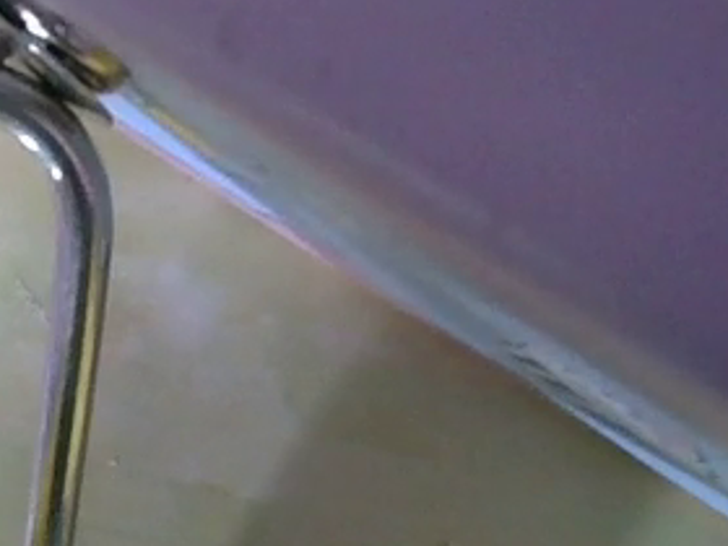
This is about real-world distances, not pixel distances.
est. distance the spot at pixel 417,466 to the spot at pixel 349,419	8 millimetres
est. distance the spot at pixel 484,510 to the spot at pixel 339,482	15 millimetres
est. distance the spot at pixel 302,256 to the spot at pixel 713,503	46 millimetres
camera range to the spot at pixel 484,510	101 millimetres
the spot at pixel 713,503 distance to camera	97 millimetres
